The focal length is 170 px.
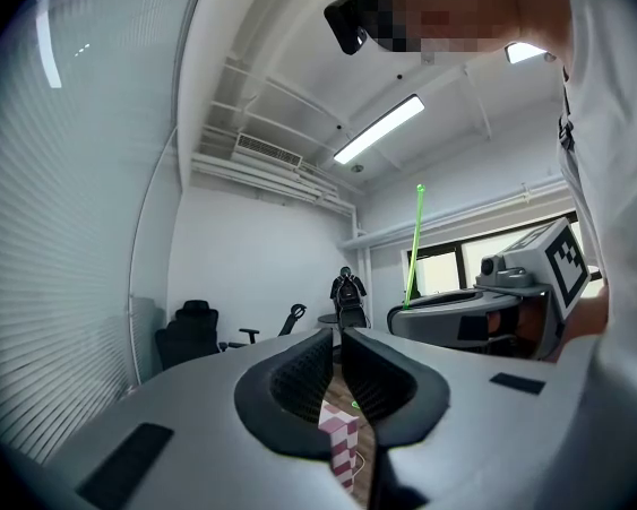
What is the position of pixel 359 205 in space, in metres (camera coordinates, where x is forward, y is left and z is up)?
(3.373, -0.837, 1.033)

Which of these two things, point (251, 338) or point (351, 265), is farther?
point (351, 265)

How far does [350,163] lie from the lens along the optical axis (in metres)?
2.686

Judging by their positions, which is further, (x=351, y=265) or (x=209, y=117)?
(x=351, y=265)

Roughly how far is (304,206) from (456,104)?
2862 mm

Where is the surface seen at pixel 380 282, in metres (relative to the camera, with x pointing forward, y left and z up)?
(3.025, -1.144, -0.515)

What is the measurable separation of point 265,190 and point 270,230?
698mm

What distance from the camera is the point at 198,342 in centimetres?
119.9

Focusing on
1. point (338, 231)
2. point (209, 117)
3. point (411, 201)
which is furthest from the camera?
point (338, 231)

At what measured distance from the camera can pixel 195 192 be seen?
80.33 inches

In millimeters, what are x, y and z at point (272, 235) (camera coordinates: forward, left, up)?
(2620, 724, 295)

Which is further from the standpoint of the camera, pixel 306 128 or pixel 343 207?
pixel 343 207

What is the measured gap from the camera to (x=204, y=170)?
185.8cm

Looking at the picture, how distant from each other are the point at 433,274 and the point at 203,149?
4032 millimetres

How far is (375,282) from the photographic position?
312.2cm

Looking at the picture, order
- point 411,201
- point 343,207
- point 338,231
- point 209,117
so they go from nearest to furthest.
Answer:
1. point 209,117
2. point 411,201
3. point 343,207
4. point 338,231

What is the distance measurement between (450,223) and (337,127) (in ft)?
7.185

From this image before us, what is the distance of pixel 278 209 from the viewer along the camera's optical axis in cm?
276.8

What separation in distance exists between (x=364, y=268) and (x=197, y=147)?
329.8 centimetres

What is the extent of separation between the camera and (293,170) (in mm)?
2327

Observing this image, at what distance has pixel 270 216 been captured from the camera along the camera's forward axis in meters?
2.666

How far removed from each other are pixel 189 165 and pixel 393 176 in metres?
3.172

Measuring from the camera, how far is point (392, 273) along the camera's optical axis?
2886mm
